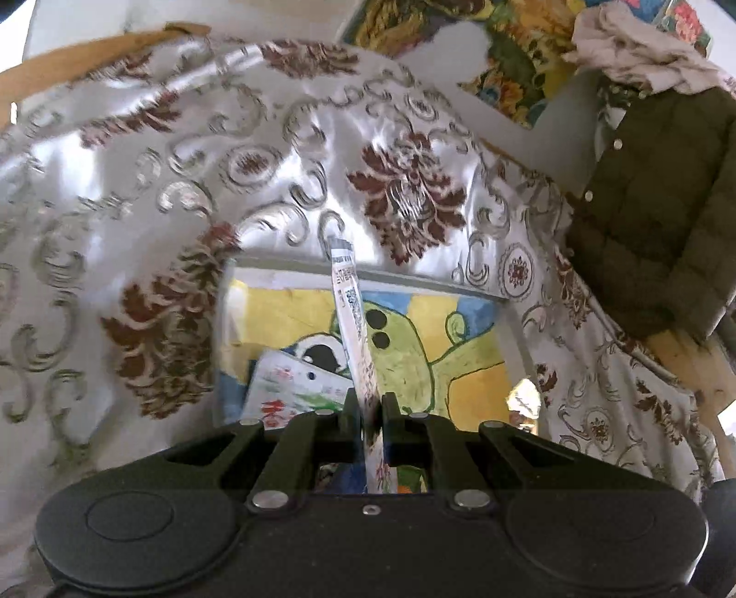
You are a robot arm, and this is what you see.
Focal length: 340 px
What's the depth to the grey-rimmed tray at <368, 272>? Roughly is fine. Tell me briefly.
Roughly 35 cm from the viewpoint.
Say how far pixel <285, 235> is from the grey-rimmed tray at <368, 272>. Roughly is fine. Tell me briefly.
approx 9 cm
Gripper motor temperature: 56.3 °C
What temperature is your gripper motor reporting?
My gripper motor is reporting 56.3 °C.
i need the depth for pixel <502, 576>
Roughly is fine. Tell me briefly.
Roughly 4 cm from the viewpoint.
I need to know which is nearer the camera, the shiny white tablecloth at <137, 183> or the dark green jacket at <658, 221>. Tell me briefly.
The shiny white tablecloth is closer.
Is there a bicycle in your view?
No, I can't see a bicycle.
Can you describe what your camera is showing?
My black gripper is in front of a slim printed packet, with a tray showing a green cartoon character behind it on a shiny patterned cloth, and a dark quilted item off to the right.
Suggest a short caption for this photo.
Gripper over a cartoon-patterned tray
